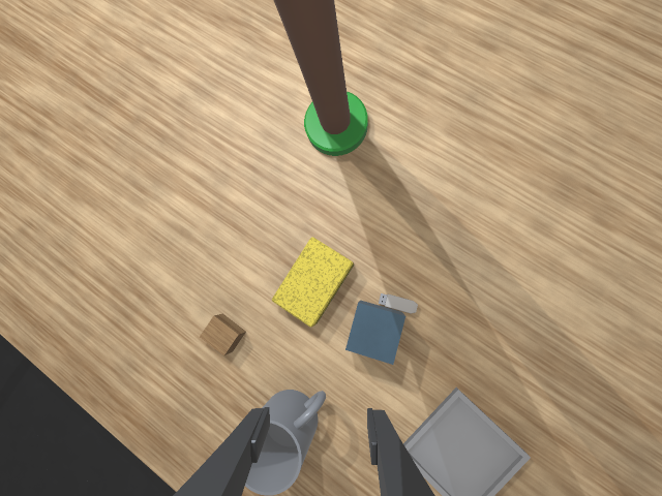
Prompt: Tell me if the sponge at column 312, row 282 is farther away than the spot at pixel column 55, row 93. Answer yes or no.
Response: no

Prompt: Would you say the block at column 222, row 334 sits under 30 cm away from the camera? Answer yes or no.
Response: no

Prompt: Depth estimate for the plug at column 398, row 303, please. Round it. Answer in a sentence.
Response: It's roughly 45 cm from the lens.

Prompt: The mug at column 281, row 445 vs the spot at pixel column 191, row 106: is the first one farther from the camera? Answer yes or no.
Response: no

